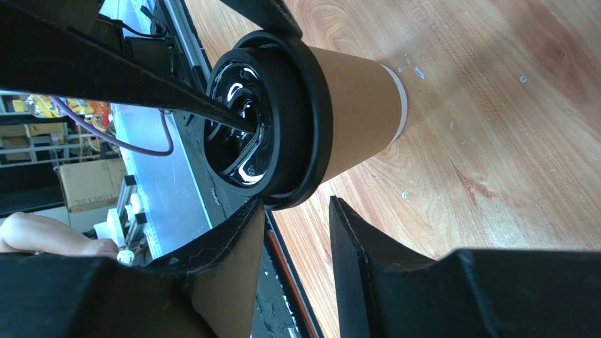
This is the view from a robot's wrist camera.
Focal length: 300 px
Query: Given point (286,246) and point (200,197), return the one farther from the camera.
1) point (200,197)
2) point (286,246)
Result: 1
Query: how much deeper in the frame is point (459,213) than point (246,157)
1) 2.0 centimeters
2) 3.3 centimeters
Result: 2
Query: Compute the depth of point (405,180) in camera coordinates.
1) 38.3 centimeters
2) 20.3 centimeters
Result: 2
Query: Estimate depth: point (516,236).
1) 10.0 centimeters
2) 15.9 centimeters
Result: 2
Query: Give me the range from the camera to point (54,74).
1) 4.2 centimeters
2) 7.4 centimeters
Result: 2
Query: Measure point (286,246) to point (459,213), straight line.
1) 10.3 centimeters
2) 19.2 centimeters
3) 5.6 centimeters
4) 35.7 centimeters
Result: 2
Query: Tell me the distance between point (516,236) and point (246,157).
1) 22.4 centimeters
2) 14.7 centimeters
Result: 2
